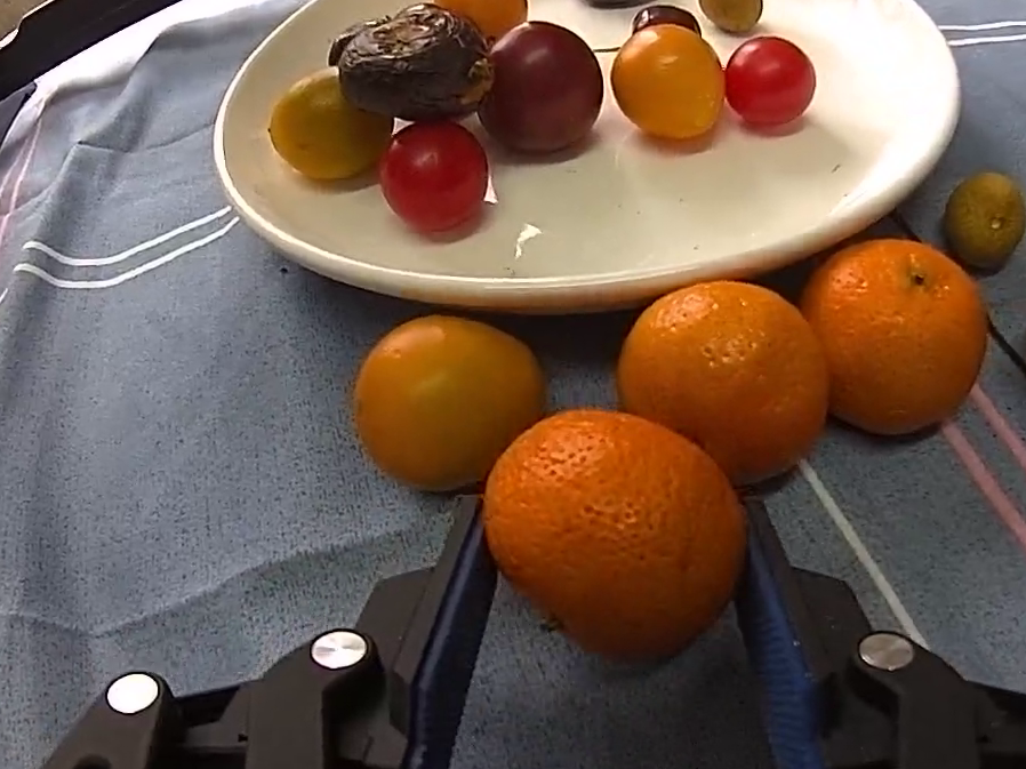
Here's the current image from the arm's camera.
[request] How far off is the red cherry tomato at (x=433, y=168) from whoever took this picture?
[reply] Close to 7.1 inches.
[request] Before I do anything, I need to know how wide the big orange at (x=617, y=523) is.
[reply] About 1.6 inches, judging by the image.
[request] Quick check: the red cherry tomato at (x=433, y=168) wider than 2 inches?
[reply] no
